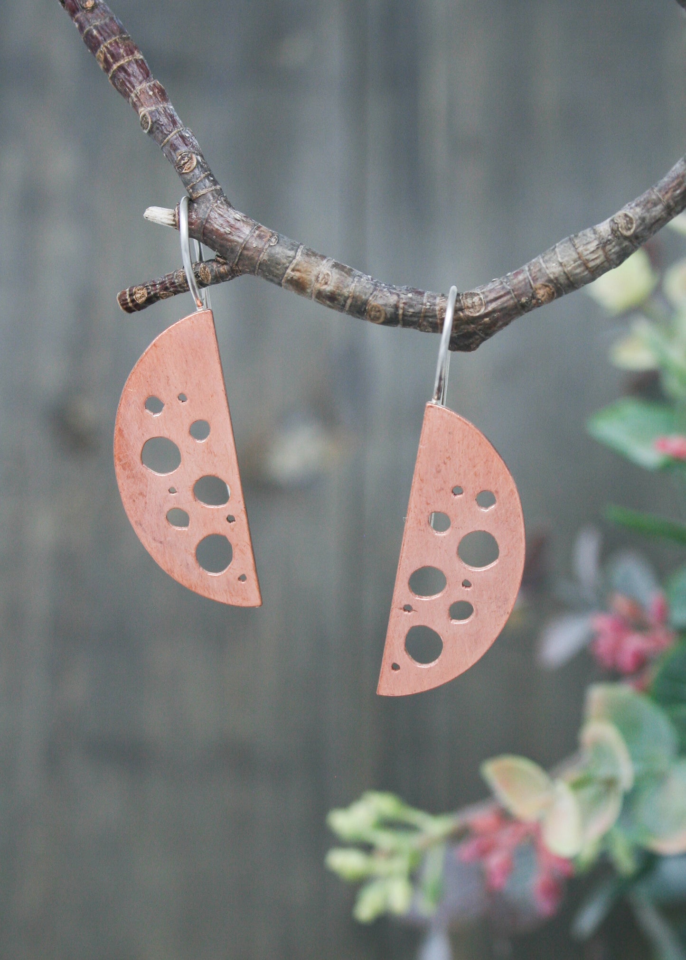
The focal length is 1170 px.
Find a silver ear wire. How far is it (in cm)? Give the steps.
Location: (445, 351)
Edges: (438, 404), (453, 287)
Size in the image = sqrt((453 - 438)^2 + (404 - 287)^2) = 118 px
Actual size: about 1.6 cm
Depth = focal length * actual size / size in the image = 1170 * 1.6 / 118 = 15.9 cm
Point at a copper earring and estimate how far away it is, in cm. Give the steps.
Location: (452, 549)
Edges: (437, 685), (455, 287)
Size in the image = sqrt((455 - 437)^2 + (685 - 287)^2) = 398 px
Actual size: about 5.4 cm
Depth = focal length * actual size / size in the image = 1170 * 5.4 / 398 = 15.9 cm
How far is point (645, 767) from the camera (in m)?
0.23
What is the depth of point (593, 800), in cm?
23.0
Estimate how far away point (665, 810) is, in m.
0.23
